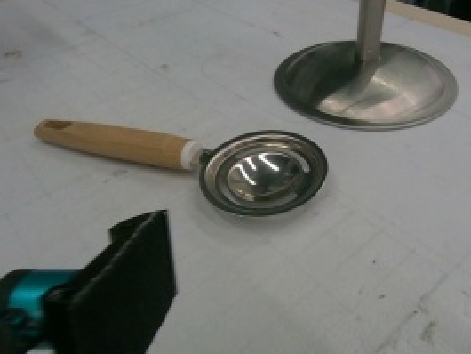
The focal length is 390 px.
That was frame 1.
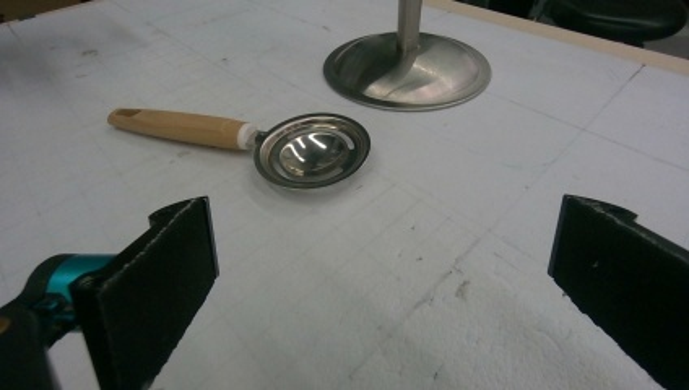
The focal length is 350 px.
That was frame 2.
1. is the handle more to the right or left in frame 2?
Left.
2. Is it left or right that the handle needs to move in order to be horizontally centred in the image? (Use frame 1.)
Right.
